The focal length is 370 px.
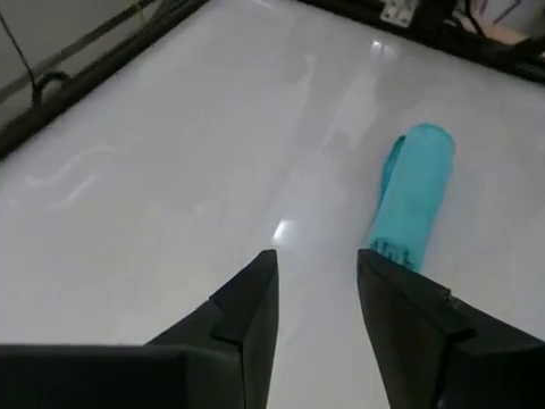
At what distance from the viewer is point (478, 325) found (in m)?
0.062

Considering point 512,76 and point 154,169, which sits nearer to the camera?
point 154,169

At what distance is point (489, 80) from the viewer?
66.1 cm

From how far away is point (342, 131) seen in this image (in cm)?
51.9

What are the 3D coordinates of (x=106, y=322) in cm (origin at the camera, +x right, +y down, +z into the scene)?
(-14.6, 10.3, 32.3)

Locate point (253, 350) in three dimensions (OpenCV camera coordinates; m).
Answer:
(-0.003, 0.027, 0.068)

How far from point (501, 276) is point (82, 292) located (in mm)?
427

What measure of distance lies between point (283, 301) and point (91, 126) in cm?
32.4

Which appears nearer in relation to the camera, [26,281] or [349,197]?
[26,281]

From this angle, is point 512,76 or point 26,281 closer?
point 26,281

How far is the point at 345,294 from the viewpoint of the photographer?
1.194 ft

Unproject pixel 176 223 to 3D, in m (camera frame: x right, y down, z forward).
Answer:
(-0.102, 0.020, 0.392)

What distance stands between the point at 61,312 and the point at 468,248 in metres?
0.420

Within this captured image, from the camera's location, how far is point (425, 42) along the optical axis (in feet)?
2.300

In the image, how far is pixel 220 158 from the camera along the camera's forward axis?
0.457 m

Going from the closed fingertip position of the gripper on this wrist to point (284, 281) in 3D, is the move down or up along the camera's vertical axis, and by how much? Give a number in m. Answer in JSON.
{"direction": "down", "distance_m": 0.056}

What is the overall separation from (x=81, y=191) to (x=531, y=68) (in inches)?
31.06

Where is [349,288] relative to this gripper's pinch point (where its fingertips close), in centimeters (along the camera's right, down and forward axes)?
(6.4, 6.4, 26.0)

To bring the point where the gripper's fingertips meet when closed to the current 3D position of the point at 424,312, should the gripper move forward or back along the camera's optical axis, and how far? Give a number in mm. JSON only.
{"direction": "back", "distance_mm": 43}

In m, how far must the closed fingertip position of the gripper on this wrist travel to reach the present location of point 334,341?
0.252

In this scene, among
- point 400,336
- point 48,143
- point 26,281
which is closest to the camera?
point 400,336

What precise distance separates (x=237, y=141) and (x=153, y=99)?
137 mm

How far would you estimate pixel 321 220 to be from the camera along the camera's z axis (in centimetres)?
41.7

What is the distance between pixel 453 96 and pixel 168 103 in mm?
463

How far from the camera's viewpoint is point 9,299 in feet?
1.068

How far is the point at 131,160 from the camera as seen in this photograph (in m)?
0.437

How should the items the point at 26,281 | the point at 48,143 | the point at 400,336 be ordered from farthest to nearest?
the point at 48,143, the point at 26,281, the point at 400,336
